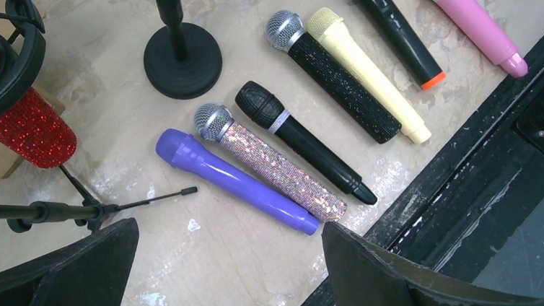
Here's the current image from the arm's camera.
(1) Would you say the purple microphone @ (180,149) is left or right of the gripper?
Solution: Should be left.
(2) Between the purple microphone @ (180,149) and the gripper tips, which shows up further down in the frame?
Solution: In the frame, the gripper tips appear further down.
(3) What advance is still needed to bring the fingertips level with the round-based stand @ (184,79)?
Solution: 30.2 cm along the approach axis.
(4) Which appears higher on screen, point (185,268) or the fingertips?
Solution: The fingertips are higher in the picture.
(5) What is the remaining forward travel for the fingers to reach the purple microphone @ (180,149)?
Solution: It's 20.0 cm.
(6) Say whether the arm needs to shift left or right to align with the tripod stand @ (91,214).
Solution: My answer: left.
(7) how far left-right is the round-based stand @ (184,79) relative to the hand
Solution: Probably 7.6 cm to the left.
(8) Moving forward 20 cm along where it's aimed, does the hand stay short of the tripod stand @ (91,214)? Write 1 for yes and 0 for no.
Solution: 0
